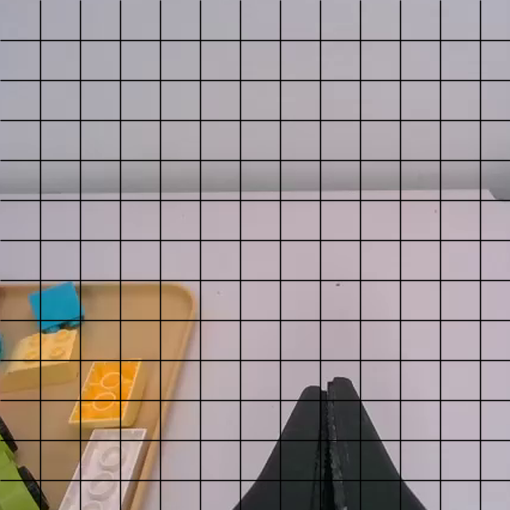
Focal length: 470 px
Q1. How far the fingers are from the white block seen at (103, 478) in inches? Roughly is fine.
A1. 9 in

